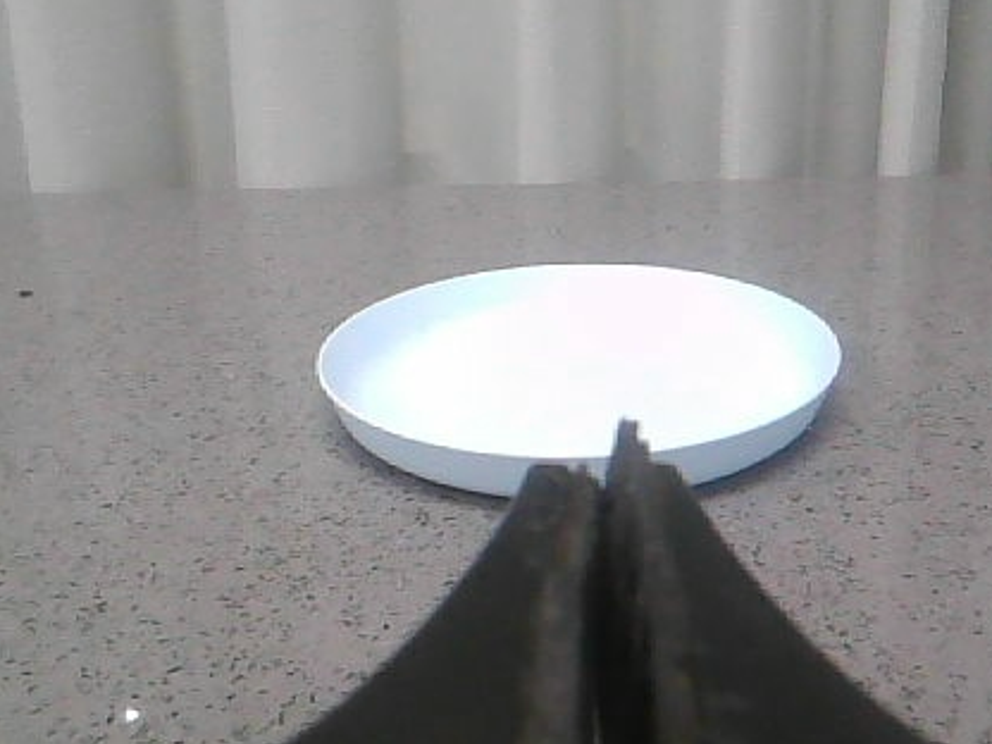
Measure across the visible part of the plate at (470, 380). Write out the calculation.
Physical span ≈ 17.4 cm
Edges: (326, 392), (838, 360)
Apparent span = √((838 − 326)² + (392 − 360)²) = 513 px
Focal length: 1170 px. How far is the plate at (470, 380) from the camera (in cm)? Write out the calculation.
Depth = focal length × physical span / apparent span = 1170 × 17.4 / 513 = 39.7 cm
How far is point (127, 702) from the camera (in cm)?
26.3
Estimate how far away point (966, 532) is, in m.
0.329
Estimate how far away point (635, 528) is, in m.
0.106
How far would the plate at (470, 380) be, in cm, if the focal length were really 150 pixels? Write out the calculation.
Depth = focal length × physical span / apparent span = 150 × 17.4 / 513 = 5.1 cm
